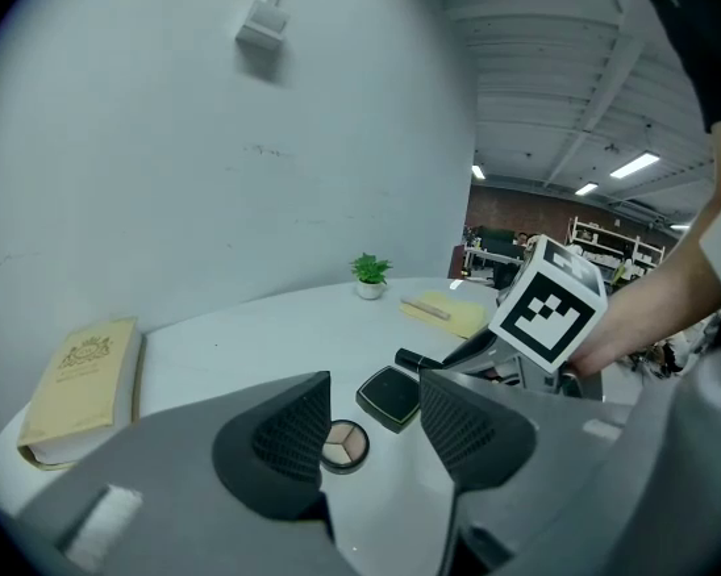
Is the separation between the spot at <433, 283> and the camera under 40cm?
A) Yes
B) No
B) No
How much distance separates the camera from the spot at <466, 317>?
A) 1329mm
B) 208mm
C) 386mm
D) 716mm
C) 386mm
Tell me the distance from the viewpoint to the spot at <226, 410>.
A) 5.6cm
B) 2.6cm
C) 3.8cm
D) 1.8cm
A) 5.6cm
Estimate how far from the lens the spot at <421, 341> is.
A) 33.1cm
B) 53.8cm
A) 33.1cm
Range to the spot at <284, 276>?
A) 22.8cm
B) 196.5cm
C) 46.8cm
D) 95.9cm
C) 46.8cm
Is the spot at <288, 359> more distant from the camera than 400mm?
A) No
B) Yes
A) No
